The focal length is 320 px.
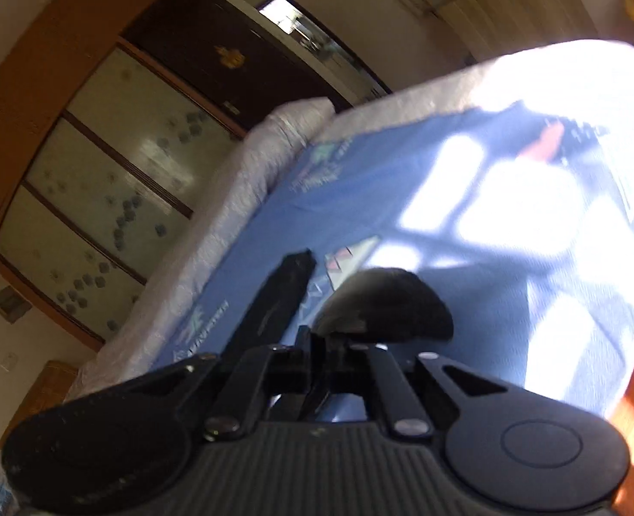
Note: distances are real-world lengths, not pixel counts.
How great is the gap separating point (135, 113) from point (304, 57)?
1.515m

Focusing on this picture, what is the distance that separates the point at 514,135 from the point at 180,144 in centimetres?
224.2

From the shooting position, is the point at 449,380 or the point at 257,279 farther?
the point at 257,279

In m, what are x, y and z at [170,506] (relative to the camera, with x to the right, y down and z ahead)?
(-0.022, 0.037, 0.034)

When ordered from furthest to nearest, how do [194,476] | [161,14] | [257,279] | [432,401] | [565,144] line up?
[161,14]
[257,279]
[565,144]
[432,401]
[194,476]

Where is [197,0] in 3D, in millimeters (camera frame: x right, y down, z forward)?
(-993, -2142, 1902)

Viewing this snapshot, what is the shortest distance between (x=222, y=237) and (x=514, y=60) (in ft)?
2.894

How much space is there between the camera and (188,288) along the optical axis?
960mm

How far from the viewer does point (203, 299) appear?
89.6 cm

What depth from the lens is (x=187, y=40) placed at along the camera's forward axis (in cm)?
190.7

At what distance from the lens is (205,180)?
220.3 cm

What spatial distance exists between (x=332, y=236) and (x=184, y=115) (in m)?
2.051

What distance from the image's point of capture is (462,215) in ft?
0.994

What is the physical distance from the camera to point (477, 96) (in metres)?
0.397

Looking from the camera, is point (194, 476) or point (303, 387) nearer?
point (194, 476)

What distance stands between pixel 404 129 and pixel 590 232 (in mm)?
411

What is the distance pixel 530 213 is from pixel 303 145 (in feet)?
2.848

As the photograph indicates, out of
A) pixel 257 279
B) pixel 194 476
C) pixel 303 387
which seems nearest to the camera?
pixel 194 476

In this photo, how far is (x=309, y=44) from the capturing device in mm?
2580

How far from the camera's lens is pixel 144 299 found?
4.829 feet

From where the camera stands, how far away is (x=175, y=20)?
1.835 metres

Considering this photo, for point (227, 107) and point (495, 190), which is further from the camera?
point (227, 107)

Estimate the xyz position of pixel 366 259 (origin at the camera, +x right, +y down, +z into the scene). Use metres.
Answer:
(0.061, 0.002, 0.394)
